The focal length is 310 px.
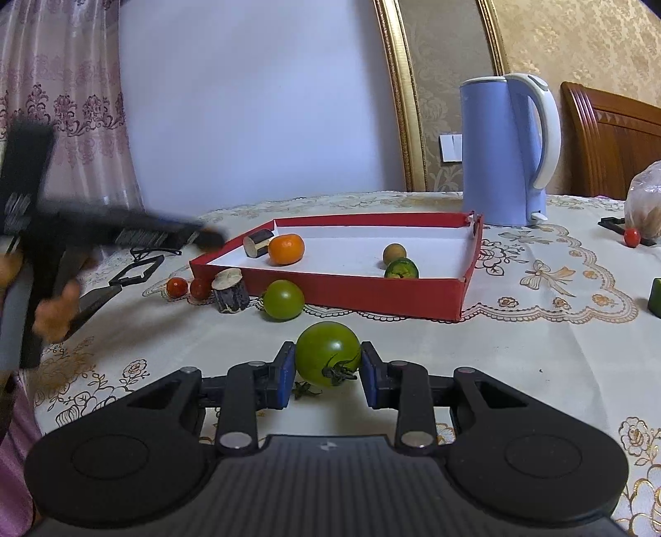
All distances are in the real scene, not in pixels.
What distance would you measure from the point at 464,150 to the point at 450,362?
0.388 meters

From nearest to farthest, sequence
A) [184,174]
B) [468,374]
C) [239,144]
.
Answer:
[468,374] → [239,144] → [184,174]

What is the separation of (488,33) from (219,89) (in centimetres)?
102.4

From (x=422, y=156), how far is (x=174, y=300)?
2.779ft

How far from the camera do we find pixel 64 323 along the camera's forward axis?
0.488 feet

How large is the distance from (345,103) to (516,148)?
77.7cm

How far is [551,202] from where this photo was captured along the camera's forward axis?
50.1 centimetres

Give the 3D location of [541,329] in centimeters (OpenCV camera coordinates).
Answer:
(15.7, 3.9, 18.5)

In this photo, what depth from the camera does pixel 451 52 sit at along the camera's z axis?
0.743 metres

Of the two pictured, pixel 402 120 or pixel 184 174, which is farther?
pixel 184 174

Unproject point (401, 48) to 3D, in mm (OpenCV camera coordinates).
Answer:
(236, -719, 760)

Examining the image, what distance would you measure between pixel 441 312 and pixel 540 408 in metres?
0.167

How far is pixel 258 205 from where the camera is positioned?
2.915ft

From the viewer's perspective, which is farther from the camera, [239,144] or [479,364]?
[239,144]

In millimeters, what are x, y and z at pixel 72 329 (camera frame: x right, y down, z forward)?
(-340, 72, 305)

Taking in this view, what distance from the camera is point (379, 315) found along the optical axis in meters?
0.248

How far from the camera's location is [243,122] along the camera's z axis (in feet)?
3.512

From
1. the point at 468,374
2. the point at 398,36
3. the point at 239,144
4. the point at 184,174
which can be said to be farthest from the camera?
the point at 184,174

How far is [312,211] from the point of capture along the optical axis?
0.656 metres

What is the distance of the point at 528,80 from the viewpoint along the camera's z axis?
28.5 centimetres

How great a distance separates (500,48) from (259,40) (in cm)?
87.7

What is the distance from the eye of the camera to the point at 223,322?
0.278 metres

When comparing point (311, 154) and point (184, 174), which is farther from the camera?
point (184, 174)
